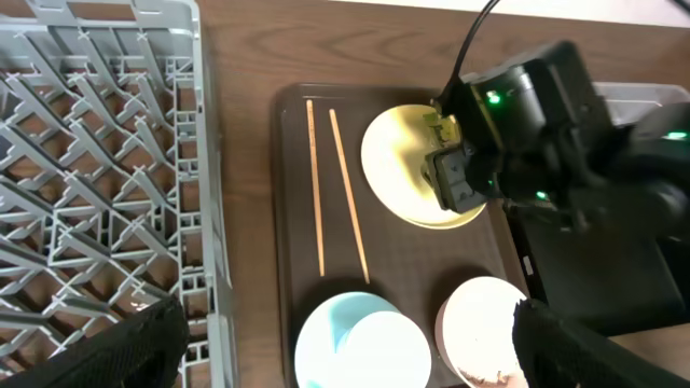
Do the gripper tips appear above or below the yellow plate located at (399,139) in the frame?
below
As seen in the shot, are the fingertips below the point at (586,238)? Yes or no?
yes
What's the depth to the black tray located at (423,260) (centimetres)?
43.0 centimeters
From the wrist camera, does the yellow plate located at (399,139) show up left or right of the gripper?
right
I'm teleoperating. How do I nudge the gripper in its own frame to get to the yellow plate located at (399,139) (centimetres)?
right by 7.2 centimeters / down by 7.5 centimeters / forward by 40.2 centimeters
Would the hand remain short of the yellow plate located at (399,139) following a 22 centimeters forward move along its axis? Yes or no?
yes
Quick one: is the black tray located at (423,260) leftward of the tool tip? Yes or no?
no
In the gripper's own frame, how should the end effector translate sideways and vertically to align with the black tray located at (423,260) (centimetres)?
right by 9.3 centimeters / down by 19.0 centimeters
